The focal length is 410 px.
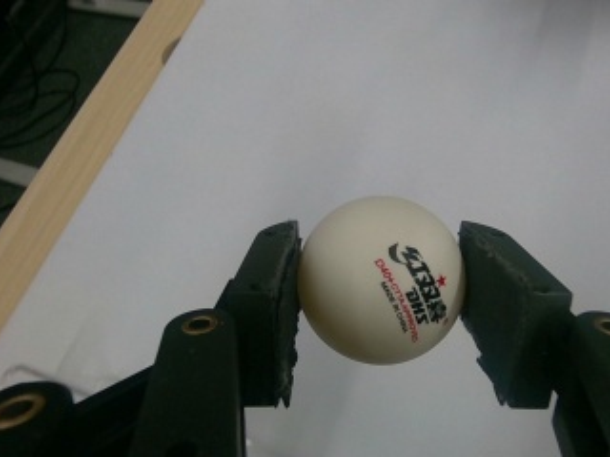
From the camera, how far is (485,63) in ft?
1.122

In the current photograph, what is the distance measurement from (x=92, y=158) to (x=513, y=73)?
40.3cm

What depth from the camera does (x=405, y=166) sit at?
0.323m

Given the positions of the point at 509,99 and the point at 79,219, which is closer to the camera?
the point at 509,99

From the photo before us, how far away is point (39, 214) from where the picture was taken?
0.419 meters

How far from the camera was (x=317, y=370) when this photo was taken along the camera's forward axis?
0.280 metres

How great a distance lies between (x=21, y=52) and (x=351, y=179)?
1.905 metres

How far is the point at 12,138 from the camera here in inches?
59.91

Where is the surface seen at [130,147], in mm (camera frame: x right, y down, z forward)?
(-163, -76, 404)

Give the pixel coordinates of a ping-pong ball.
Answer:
(382, 280)

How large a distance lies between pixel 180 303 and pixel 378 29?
0.304m

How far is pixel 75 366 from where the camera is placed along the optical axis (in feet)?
1.075

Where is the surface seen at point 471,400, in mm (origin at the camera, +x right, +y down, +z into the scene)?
(104, 108, 248)

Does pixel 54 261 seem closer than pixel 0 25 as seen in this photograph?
Yes

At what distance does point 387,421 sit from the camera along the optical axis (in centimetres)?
25.6

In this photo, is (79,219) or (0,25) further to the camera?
(0,25)

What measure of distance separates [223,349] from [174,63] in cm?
43.5

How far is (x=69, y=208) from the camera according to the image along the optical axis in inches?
16.05
